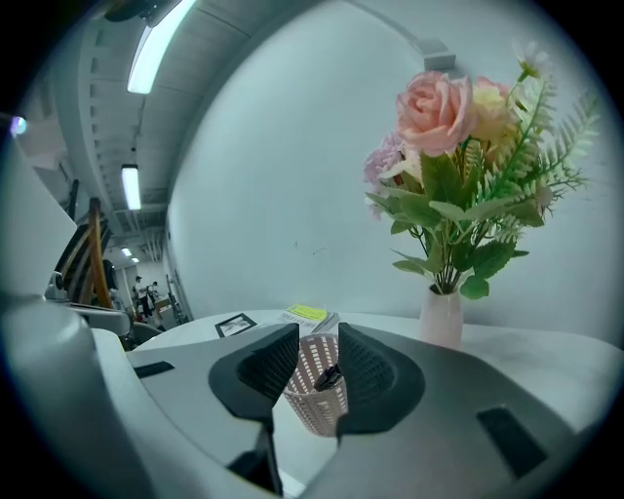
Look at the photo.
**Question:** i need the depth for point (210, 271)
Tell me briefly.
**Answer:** Close to 95.6 centimetres.

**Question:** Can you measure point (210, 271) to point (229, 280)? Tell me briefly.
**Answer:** Looks like 34.3 centimetres.

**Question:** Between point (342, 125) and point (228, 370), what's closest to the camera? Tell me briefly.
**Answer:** Point (228, 370) is the nearer one.

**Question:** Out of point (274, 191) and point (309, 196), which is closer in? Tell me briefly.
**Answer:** The closer one is point (309, 196).

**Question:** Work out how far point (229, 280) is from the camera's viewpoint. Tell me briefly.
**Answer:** Looks like 76.9 centimetres.

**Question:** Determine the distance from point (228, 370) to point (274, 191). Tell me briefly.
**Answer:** I'd say 50.6 centimetres.

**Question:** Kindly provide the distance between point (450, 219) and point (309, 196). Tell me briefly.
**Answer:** About 36.3 centimetres.

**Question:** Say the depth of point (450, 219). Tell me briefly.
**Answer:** 8.4 centimetres or so.

